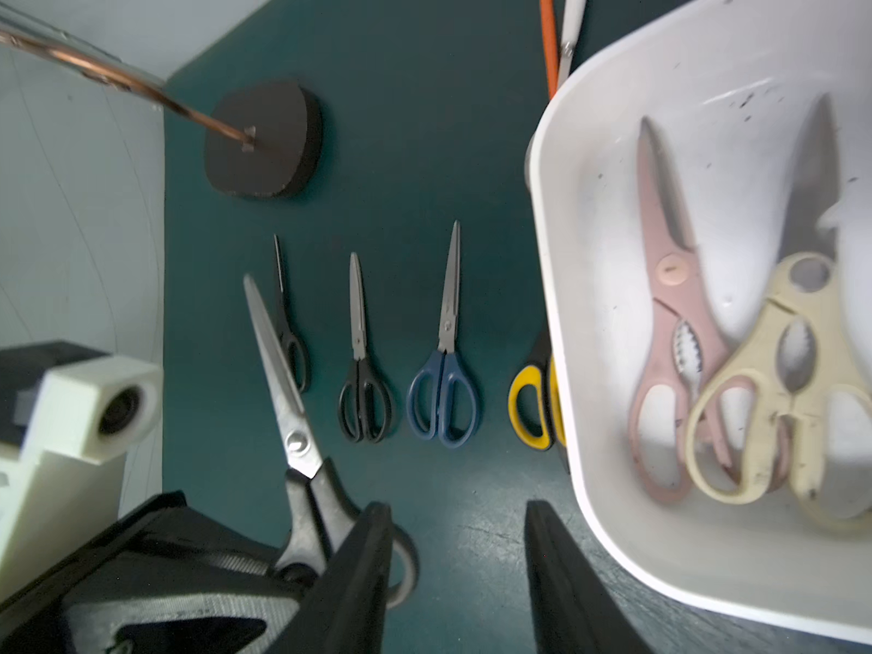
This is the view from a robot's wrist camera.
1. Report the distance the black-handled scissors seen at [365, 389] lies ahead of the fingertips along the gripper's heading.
21.5 cm
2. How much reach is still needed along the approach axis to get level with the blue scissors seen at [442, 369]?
19.0 cm
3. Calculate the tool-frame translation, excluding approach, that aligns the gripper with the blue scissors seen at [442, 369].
left 0.6 cm / down 7.9 cm
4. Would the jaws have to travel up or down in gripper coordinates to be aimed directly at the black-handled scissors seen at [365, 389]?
down
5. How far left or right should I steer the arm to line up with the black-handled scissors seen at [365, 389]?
left 7.7 cm
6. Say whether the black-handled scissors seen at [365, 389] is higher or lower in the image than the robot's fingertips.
higher
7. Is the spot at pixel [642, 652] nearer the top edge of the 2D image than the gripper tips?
no
